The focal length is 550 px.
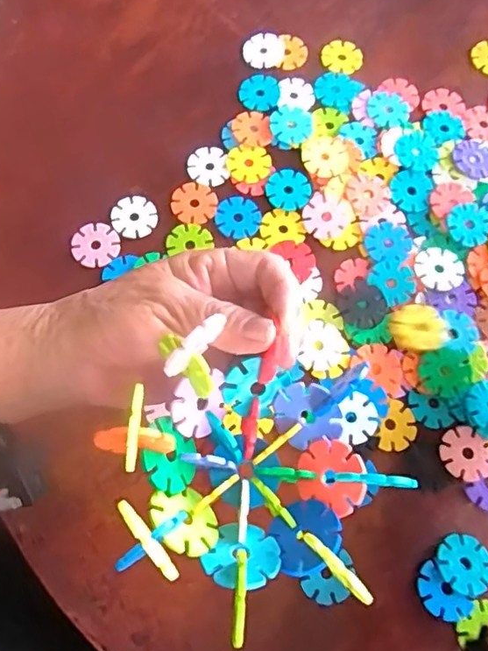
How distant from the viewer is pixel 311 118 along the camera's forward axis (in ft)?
1.345

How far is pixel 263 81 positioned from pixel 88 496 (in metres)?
0.321

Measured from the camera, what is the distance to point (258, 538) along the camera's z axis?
23.6cm

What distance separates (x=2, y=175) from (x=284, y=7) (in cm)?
26.3

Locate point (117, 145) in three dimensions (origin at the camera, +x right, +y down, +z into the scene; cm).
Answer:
(-9.4, -13.3, 40.0)

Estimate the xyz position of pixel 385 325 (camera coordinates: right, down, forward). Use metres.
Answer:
(0.090, 0.000, 0.366)

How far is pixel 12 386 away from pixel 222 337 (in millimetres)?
103

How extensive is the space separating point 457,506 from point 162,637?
18.6 cm

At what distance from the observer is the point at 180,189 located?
386 millimetres

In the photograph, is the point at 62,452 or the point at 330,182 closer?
the point at 62,452

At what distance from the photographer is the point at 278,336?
23.8 centimetres

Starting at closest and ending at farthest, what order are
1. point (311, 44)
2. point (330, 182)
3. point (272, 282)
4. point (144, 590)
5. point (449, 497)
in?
point (272, 282)
point (144, 590)
point (449, 497)
point (330, 182)
point (311, 44)

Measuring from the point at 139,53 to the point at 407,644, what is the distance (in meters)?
0.437

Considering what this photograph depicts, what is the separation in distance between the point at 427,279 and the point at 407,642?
0.217 m

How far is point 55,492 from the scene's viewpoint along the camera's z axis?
12.64 inches

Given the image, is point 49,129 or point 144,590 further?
point 49,129

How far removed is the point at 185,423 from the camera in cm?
24.4

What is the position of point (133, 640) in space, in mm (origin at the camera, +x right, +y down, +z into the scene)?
(-61, 171, 301)

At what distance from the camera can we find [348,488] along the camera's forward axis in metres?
0.239

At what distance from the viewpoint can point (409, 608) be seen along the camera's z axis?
321 mm

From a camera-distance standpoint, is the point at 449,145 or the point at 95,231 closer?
the point at 95,231

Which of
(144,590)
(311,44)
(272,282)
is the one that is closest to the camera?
(272,282)

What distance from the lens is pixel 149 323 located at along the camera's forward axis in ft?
0.796
